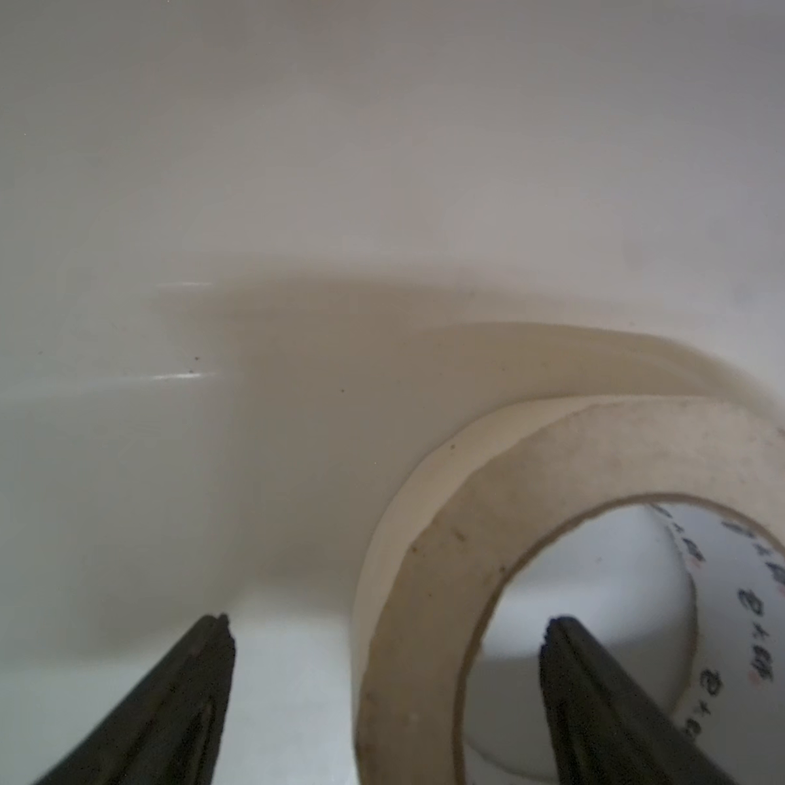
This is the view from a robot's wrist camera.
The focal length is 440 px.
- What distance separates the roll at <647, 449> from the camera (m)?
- roughly 0.086 metres
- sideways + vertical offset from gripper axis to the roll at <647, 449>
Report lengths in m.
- right: 0.050 metres; up: 0.040 metres
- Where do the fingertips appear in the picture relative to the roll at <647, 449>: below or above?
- below
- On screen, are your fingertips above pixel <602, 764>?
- yes
